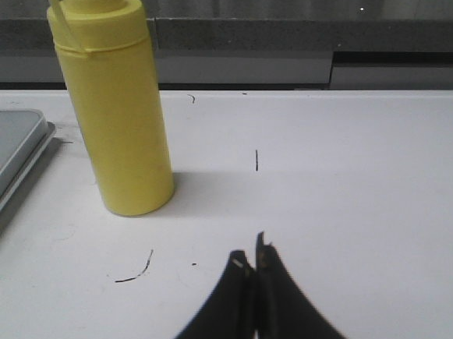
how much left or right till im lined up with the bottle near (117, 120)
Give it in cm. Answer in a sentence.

The arm's lateral step to align the jaws with the bottle near (117, 120) is 9.5 cm to the left.

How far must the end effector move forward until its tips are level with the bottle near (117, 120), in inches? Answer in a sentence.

Along where the gripper points, the separation between its tips and the bottle near (117, 120) is 6.6 in.

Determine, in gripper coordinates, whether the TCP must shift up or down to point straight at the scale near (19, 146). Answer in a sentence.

To aim directly at the scale near (19, 146), the end effector must shift, in its own frame, down.

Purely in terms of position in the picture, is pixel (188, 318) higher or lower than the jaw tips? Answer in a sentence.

In the picture, pixel (188, 318) appears lower than the jaw tips.

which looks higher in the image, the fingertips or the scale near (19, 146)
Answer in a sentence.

The scale near (19, 146) is higher in the image.

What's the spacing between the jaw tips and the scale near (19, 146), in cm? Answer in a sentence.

Measured from the fingertips, the scale near (19, 146) is 31.5 cm away.

